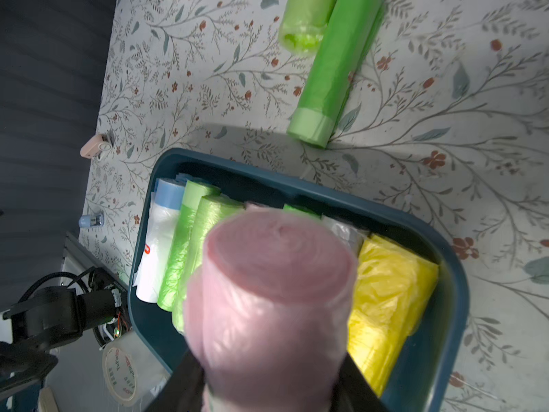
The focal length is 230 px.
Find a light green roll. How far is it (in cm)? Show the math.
Pixel: (306, 16)
Edges: (283, 18), (325, 30)
Span in the image = sqrt((325 - 283)**2 + (30 - 18)**2) = 44 px
Real span ~ 4.7 cm
Depth = focal length * real span / span in the image = 230 * 4.7 / 44 = 24.6 cm
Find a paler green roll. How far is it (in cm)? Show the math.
Pixel: (196, 191)
Edges: (158, 296), (205, 183)
Span in the image = sqrt((205 - 158)**2 + (296 - 183)**2) = 122 px
Real span ~ 14.1 cm
Depth = focal length * real span / span in the image = 230 * 14.1 / 122 = 26.6 cm
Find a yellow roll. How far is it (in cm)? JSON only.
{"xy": [397, 278], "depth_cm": 17.8}
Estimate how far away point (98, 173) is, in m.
0.55
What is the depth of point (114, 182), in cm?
51.1
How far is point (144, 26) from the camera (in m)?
0.47
